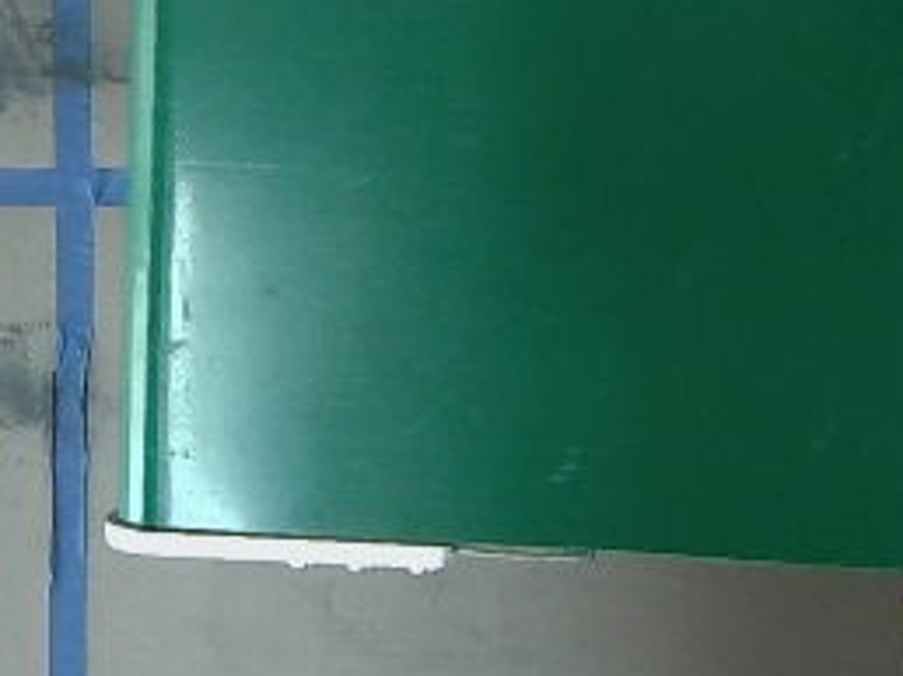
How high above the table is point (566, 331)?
7.1 cm

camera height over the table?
43.7 cm

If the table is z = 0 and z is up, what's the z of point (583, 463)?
7.2 cm

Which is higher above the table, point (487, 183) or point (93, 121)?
Point (487, 183)

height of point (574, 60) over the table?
7.0 cm

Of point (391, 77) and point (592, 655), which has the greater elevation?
Point (391, 77)

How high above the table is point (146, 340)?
7.1 cm

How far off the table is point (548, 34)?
7.0 cm

